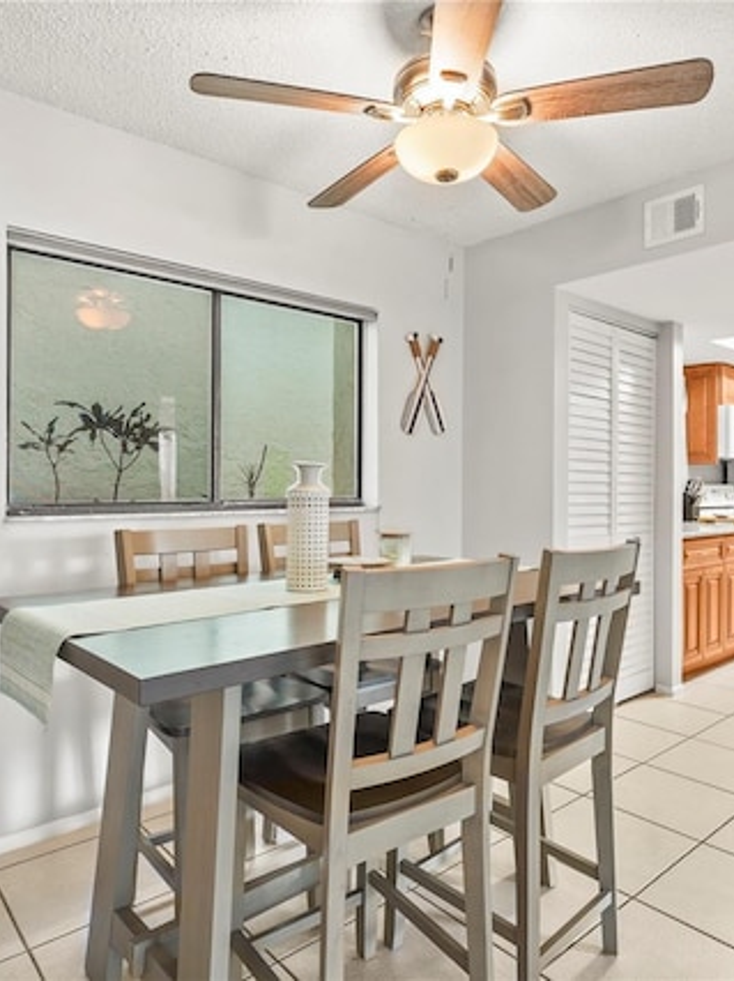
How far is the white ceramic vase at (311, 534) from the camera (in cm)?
197.4
